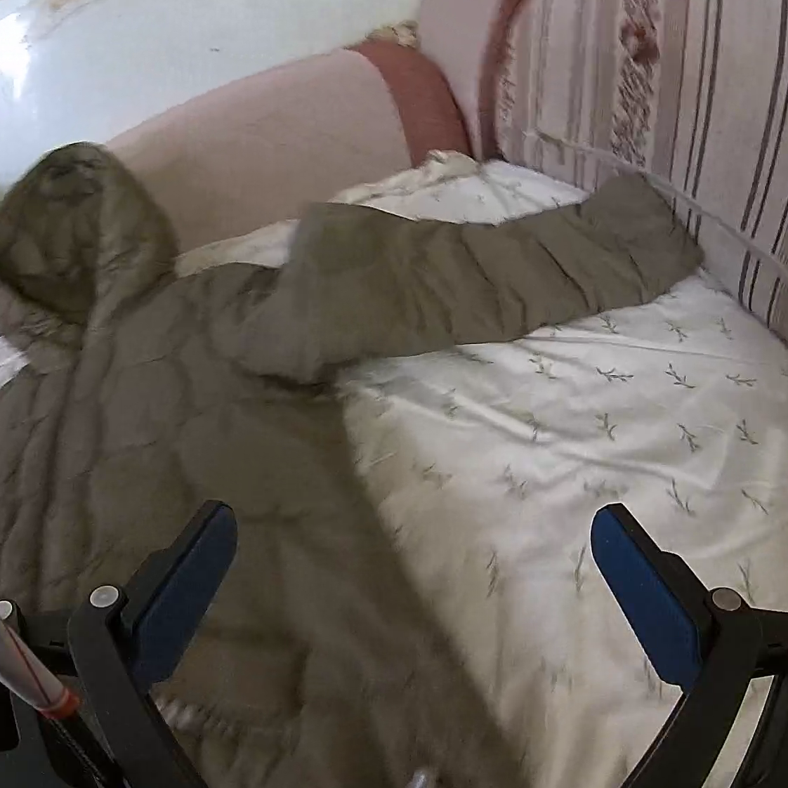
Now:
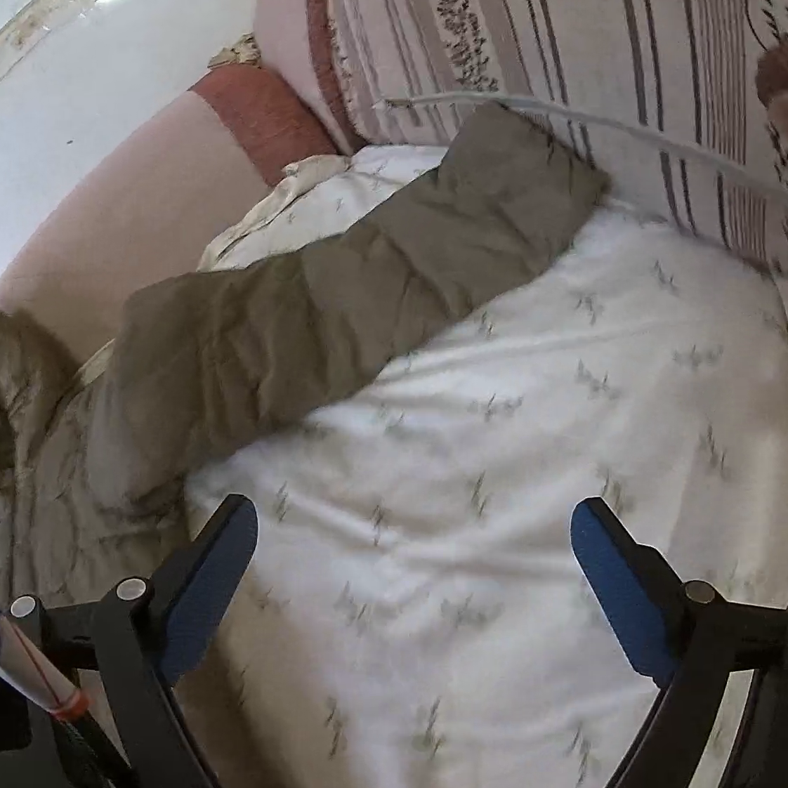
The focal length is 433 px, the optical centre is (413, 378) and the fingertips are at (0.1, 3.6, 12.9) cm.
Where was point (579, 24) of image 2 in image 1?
[724, 153]
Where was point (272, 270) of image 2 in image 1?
[443, 231]
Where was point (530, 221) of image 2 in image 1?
[647, 265]
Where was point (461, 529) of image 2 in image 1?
[596, 439]
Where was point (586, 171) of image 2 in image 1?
[692, 245]
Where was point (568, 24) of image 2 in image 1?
[716, 149]
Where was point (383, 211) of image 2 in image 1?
[534, 219]
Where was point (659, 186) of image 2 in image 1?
[737, 272]
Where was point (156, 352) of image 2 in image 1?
[358, 255]
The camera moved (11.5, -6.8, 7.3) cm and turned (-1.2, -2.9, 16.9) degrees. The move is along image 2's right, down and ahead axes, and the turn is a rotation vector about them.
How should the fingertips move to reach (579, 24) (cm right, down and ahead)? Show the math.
Same point in image 1: (724, 153)
Lens distortion: too large to triangulate
Depth by eye ≈ 16.5 cm
Right of the camera ≈ 9.2 cm
Down from the camera ≈ -19.5 cm
Offset = (right, down, depth) - fingertips = (9.2, -19.5, 16.5) - (0.1, 3.6, 12.9) = (9.1, -23.1, 3.6) cm
Between the fingers? no
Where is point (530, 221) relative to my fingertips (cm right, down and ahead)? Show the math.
Same point in image 1: (647, 265)
Lens distortion: too large to triangulate
Depth by eye ≈ 25.1 cm
Right of the camera ≈ 7.3 cm
Down from the camera ≈ -9.8 cm
Offset = (right, down, depth) - fingertips = (7.3, -9.8, 25.1) - (0.1, 3.6, 12.9) = (7.2, -13.4, 12.2) cm
Between the fingers? no
